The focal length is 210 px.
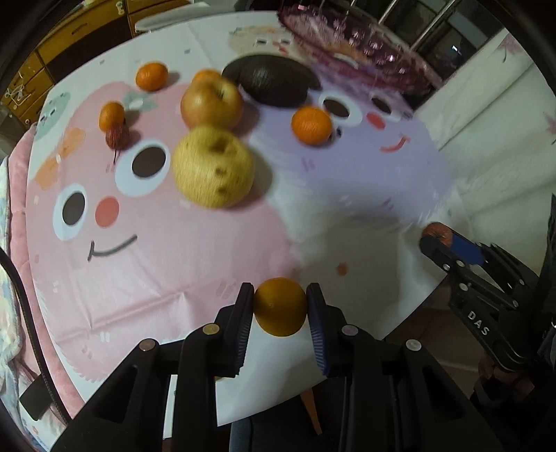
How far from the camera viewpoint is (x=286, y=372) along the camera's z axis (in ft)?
0.589

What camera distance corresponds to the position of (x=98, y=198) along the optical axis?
0.555 ft

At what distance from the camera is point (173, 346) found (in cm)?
6.9

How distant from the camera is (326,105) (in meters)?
0.245

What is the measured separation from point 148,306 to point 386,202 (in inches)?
11.13

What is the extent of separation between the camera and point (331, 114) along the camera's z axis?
244 millimetres

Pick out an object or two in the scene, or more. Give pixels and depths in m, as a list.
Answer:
- red lychee-like fruit [117, 136]: 0.162 m
- avocado [271, 84]: 0.188 m
- yellow pear [213, 166]: 0.140 m
- tangerine [310, 125]: 0.195 m
- apple [211, 103]: 0.155 m

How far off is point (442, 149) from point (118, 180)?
1.619 ft

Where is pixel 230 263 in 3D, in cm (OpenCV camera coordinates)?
(-4.1, 2.5, 18.8)

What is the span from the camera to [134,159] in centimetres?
18.4

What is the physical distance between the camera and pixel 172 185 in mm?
189

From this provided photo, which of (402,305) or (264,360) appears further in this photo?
(402,305)

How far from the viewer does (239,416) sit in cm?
16.1

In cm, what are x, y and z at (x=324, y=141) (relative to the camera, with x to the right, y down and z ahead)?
(5.5, -11.1, 23.1)

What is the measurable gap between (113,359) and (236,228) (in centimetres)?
19.5

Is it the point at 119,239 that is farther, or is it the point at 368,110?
the point at 368,110

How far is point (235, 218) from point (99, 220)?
149 mm

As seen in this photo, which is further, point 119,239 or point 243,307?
point 119,239
